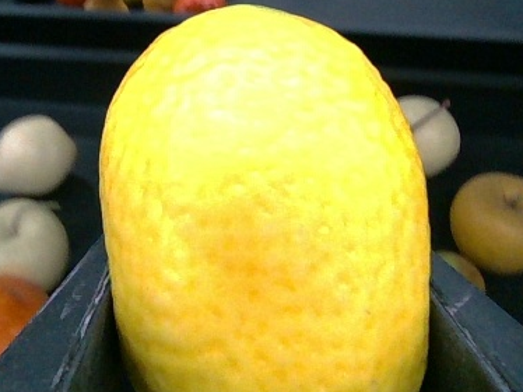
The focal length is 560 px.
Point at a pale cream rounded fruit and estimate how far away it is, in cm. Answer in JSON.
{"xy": [504, 217], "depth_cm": 47.5}
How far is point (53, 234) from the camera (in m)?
0.476
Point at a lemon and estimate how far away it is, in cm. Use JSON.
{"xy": [263, 193], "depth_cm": 6.8}
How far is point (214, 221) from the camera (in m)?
0.068
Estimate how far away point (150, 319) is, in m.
0.071
